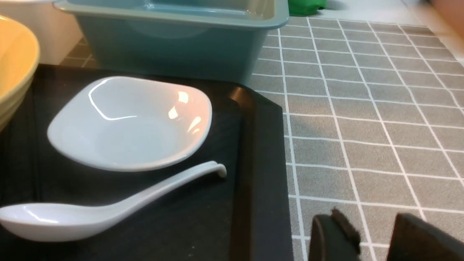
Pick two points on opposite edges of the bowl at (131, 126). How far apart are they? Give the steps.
Physical size ≈ 12.9 cm
Edges: (56, 115), (206, 135)
Size in the image = √((206 - 56)² + (135 - 115)²) = 151 px
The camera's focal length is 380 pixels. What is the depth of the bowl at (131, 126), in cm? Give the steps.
Distance = focal length · physical size / size in the image = 380 · 12.9 / 151 = 32.5 cm
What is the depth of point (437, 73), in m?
0.490
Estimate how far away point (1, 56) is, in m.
0.319
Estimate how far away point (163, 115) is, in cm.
36.0
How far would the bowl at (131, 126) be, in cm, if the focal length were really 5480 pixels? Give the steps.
Distance = focal length · physical size / size in the image = 5480 · 12.9 / 151 = 468.2 cm
